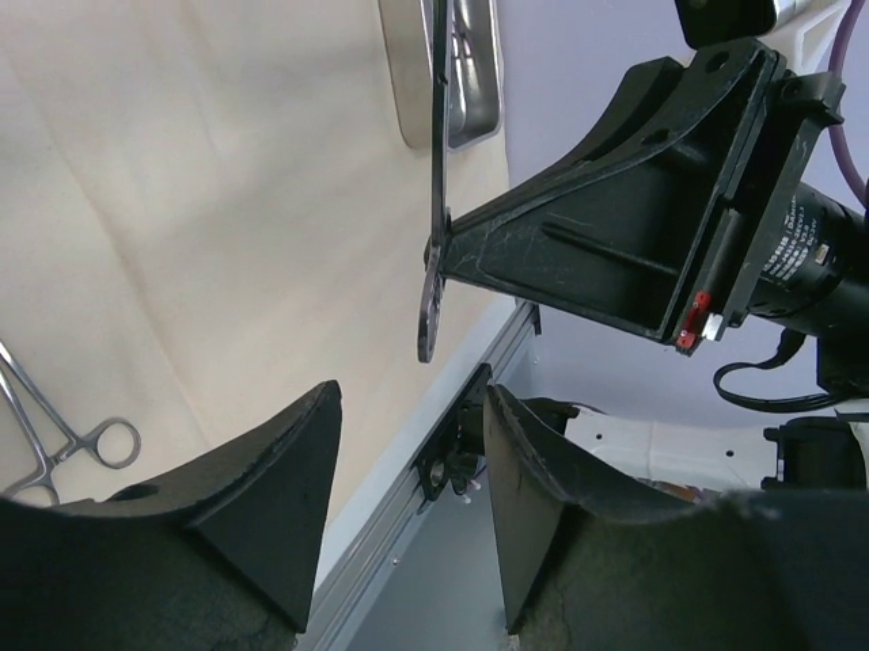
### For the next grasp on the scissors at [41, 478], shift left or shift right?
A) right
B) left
B

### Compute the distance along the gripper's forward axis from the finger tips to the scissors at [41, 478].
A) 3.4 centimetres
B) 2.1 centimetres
B

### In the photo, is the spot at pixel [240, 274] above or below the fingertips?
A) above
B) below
A

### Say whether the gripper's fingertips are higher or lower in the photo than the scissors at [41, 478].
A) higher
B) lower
A

